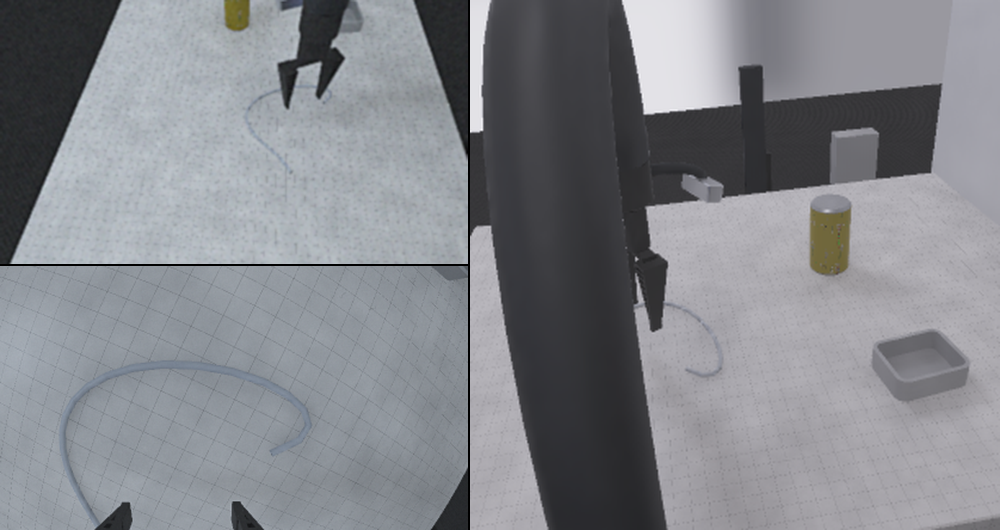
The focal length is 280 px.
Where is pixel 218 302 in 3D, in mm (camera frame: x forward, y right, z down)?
(202, -10, -73)

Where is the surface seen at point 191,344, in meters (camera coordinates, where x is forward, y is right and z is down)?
(0.205, -0.031, -0.041)

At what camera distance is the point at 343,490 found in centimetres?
24.4

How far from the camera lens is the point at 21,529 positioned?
0.210 m

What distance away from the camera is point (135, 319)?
0.196 metres

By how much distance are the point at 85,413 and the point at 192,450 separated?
3.72 inches

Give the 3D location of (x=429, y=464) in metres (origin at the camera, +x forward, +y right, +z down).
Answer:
(0.256, 0.226, 0.069)

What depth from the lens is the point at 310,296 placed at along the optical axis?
210 mm

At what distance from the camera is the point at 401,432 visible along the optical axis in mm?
242

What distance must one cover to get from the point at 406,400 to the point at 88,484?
310 mm

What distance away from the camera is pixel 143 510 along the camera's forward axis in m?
0.222

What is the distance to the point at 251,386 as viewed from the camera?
0.708 ft

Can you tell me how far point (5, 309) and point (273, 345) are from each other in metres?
0.236

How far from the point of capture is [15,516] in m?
0.207

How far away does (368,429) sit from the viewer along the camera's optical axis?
23.6 cm
